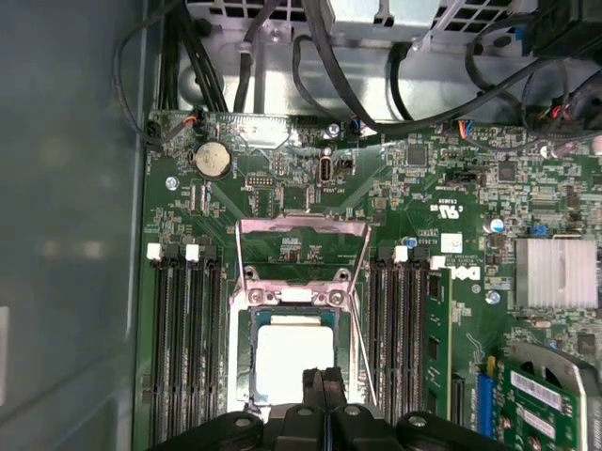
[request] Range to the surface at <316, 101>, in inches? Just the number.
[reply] 9.1
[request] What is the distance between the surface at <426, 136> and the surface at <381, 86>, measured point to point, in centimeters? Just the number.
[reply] 4.6
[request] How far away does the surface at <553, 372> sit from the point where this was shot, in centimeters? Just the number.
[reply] 17.2
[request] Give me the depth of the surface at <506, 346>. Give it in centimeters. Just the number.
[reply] 22.7
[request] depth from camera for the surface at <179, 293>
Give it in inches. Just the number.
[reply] 8.4
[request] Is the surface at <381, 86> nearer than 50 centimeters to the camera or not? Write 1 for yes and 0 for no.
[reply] 1
